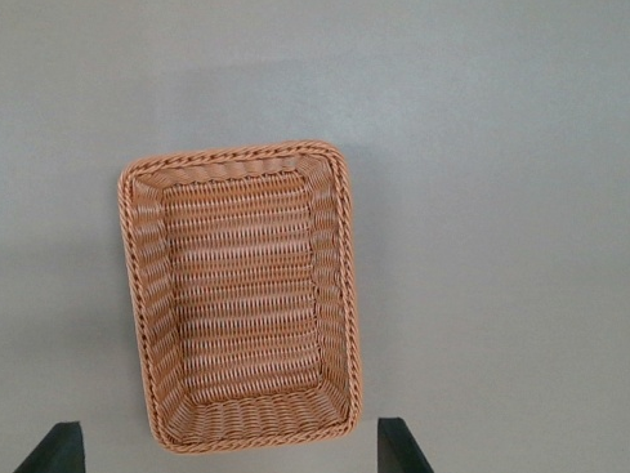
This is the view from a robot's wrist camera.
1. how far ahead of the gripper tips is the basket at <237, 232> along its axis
43.7cm
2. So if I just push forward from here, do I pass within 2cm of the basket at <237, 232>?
no
